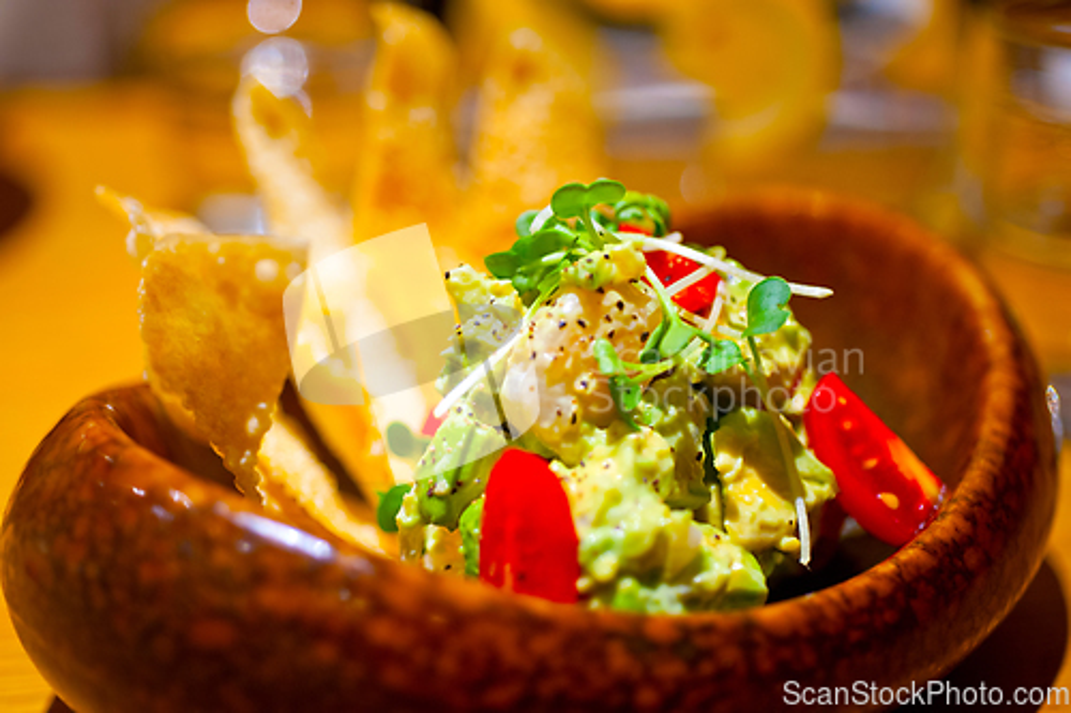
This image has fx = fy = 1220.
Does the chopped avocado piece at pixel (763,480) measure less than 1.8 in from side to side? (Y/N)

Y.

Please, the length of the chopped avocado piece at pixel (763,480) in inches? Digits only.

1.0

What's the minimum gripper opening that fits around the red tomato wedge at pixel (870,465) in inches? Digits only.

0.6

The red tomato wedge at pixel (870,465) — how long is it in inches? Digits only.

1.3

